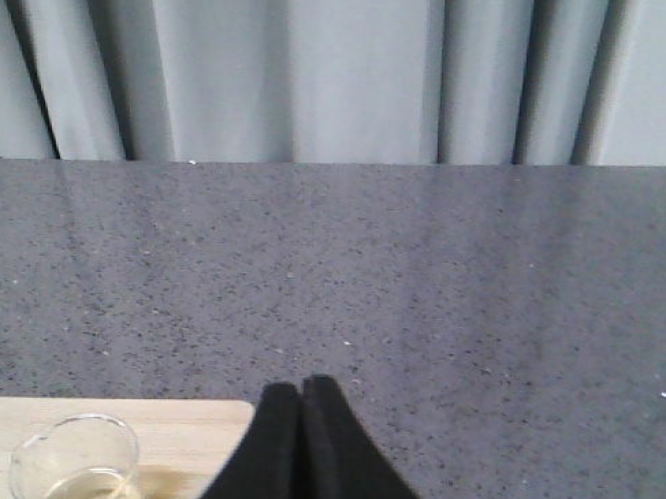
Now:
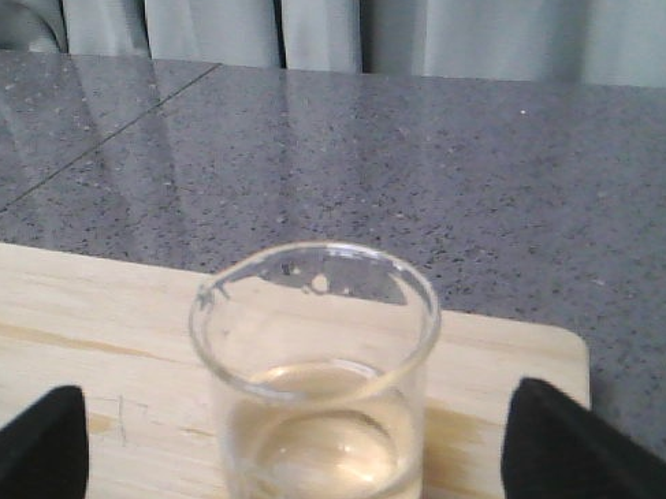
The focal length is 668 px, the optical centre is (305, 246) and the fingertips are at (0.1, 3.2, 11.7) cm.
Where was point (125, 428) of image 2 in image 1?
out of view
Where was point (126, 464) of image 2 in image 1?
out of view
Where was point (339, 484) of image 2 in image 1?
out of view
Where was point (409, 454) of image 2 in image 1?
out of view
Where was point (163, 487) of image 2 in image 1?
out of view
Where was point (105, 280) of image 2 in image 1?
out of view
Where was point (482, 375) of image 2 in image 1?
[193, 443]
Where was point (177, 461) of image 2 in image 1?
out of view
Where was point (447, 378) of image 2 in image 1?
[175, 448]
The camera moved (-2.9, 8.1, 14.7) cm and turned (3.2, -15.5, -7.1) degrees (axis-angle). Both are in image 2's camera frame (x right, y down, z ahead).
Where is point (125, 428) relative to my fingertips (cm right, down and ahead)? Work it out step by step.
Same point in image 1: out of view, so can't triangulate
Depth ≈ 18.6 cm
Right of the camera = (x - centre x) * depth / focal length = (125 - 305) * 18.6 / 668 = -5.0 cm
Down from the camera = (y - centre y) * depth / focal length = (428 - 246) * 18.6 / 668 = 5.1 cm
From the fingertips = (right, down, depth) - fingertips = (-5.0, 5.1, 18.6) - (0.1, 3.2, 11.7) = (-5.1, 1.9, 6.9) cm
Is that point where the fingertips would close? no
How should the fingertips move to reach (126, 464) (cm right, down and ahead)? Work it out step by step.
Same point in image 1: out of view, so can't triangulate
Depth ≈ 17.5 cm
Right of the camera = (x - centre x) * depth / focal length = (126 - 305) * 17.5 / 668 = -4.7 cm
Down from the camera = (y - centre y) * depth / focal length = (464 - 246) * 17.5 / 668 = 5.7 cm
From the fingertips = (right, down, depth) - fingertips = (-4.7, 5.7, 17.5) - (0.1, 3.2, 11.7) = (-4.8, 2.5, 5.8) cm
Is that point where the fingertips would close? no
